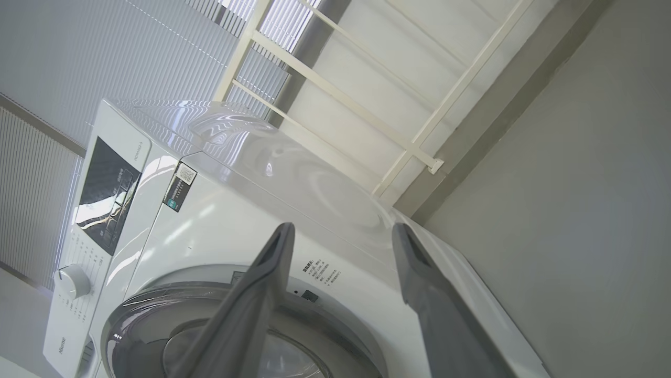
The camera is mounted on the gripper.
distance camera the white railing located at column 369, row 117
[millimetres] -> Relative to the camera, the white railing located at column 369, row 117 sits at a depth of 1046 millimetres.
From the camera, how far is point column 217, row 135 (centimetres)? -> From the viewpoint of this photo, point column 217, row 135 is 43 centimetres away.
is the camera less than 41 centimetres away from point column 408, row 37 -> No.
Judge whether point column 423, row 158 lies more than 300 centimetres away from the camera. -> No.
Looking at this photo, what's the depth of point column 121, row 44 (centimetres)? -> Point column 121, row 44 appears at a camera distance of 116 centimetres.
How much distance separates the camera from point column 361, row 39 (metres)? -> Looking through the camera, point column 361, row 39 is about 1.02 metres away.
